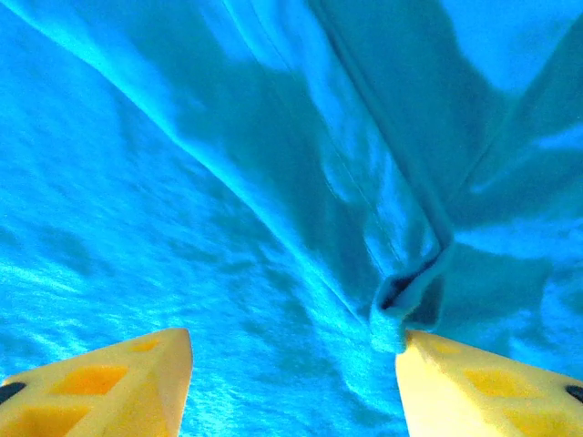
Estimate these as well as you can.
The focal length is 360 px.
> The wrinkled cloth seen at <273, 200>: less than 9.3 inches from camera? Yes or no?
Yes
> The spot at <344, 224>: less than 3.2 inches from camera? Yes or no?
No
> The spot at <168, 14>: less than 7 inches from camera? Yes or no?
Yes
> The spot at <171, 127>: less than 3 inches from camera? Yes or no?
No
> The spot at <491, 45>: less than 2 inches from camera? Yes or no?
No
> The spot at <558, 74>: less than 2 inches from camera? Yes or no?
No
